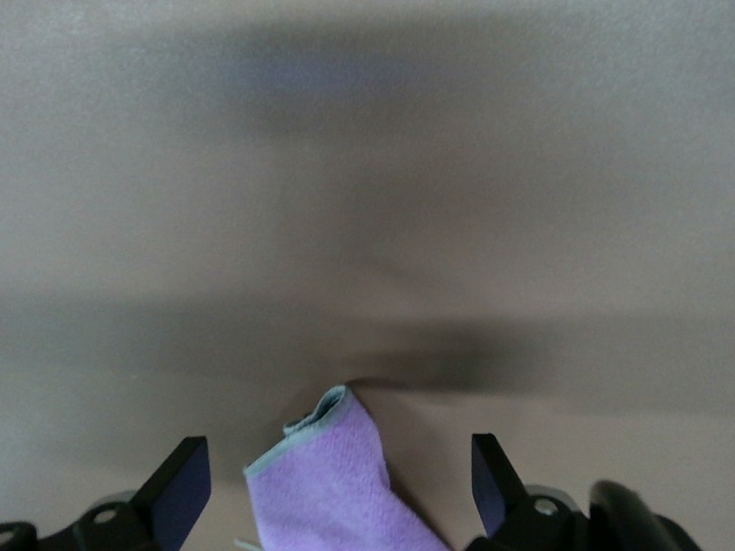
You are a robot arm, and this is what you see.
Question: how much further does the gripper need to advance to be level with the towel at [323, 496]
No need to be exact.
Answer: 4 centimetres.

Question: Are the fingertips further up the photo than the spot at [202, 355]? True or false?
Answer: False.

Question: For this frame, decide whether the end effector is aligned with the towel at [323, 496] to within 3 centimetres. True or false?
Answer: False.

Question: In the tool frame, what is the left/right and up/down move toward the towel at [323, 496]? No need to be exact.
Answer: Left by 1 centimetre, then down by 5 centimetres.

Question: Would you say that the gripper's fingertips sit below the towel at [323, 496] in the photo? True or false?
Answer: False.

